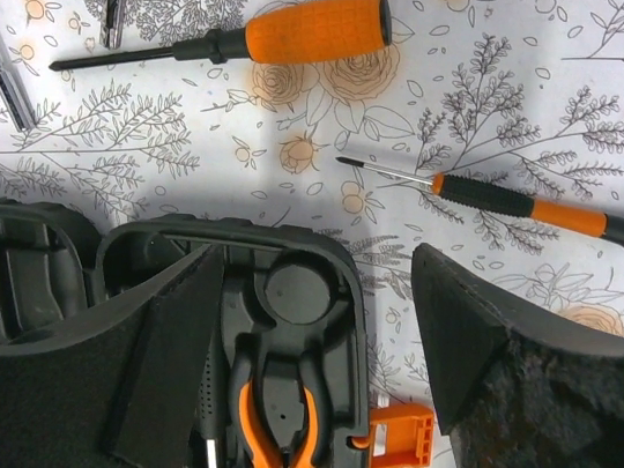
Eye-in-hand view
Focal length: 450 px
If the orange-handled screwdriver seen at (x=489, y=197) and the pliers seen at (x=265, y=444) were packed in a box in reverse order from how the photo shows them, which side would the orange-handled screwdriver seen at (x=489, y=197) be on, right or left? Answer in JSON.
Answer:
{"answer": "left"}
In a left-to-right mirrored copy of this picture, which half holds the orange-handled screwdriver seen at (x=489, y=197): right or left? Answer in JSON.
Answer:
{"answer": "left"}
